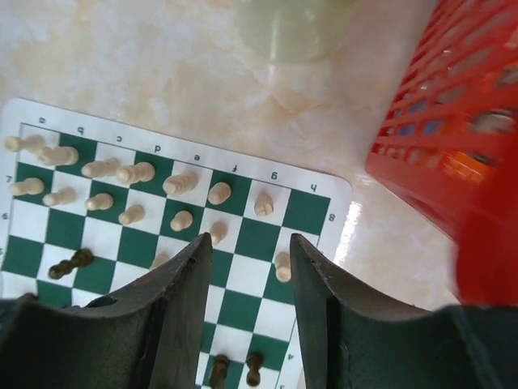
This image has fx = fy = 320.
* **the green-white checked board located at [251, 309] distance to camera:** 31.2 cm
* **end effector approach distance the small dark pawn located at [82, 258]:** 6.7 cm
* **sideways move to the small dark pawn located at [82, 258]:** left by 16.4 cm
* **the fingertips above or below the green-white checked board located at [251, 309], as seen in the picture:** above
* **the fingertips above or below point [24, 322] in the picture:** above
